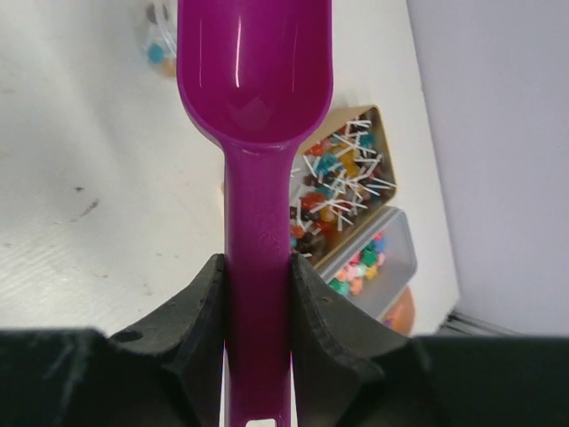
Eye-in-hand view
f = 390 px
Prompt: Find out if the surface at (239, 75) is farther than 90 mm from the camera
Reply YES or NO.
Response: YES

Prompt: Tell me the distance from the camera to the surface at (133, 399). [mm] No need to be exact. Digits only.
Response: 46

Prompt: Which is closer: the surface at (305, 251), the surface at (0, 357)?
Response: surface at (0, 357)

